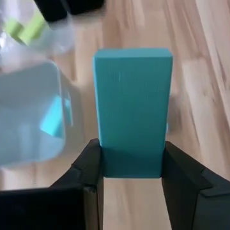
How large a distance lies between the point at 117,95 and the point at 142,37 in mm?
305

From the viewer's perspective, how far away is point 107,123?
90 mm

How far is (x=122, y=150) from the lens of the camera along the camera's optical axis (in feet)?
0.313

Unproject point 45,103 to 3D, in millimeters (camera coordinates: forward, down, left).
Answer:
(378, -21, 125)

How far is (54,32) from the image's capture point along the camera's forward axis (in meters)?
0.415

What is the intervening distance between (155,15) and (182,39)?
7.1cm

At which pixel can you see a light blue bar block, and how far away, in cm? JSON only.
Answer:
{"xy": [132, 96], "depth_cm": 8.5}

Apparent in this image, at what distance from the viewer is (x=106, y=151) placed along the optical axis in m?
0.096

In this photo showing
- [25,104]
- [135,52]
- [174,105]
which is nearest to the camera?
[135,52]

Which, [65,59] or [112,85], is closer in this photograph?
[112,85]

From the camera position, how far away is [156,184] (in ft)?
0.971

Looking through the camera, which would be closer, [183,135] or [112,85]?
[112,85]

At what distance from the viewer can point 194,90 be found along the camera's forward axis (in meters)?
0.311

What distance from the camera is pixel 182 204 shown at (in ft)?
0.254

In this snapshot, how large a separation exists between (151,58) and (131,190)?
0.262 metres

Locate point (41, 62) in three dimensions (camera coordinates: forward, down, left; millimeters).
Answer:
(311, -77, 109)

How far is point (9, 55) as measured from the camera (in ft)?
1.391

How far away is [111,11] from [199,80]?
0.211 metres
